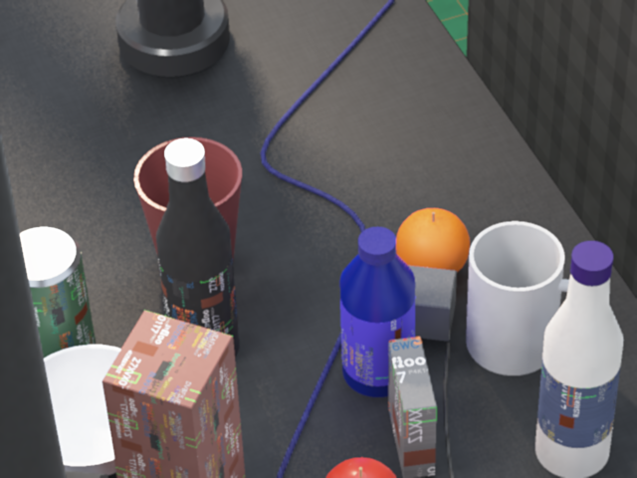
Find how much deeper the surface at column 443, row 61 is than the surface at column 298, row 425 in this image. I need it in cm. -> Approx. 31 cm
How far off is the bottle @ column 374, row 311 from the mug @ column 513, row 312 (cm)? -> Approx. 12 cm
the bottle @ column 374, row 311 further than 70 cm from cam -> Yes
